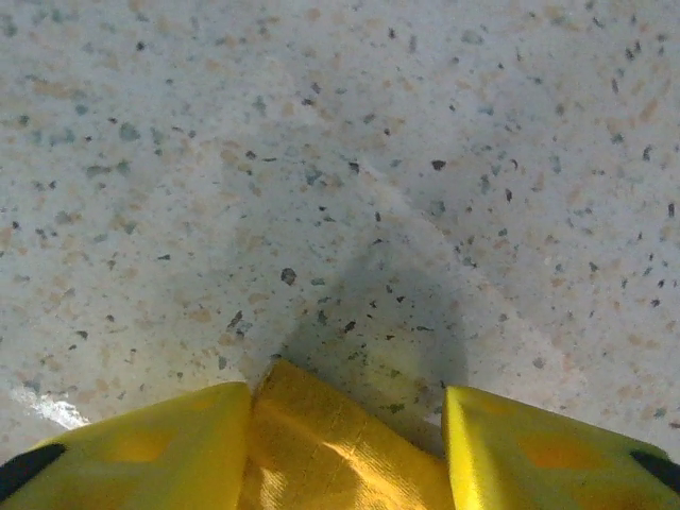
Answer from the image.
Say the depth of the spot at pixel [251, 123]. In centimetres, please.
8.2 cm
Kindly provide the distance between the spot at pixel [584, 210] and the spot at pixel [251, 123]. In centimetres, please.
7.7 cm
How far from the camera would you say the spot at pixel [283, 153] is? In centimetres, please.
8.4 cm
What's the depth of the spot at pixel [218, 366] in this frame? In centimetres, please.
9.1 cm
Are the camera and the spot at pixel [584, 210] separated by more than 20 cm?
no
How far does the camera sit from the spot at pixel [322, 428]? In centimetres, please.
9.1 cm
Range to the spot at pixel [213, 342]? In centimetres, please.
9.0 cm
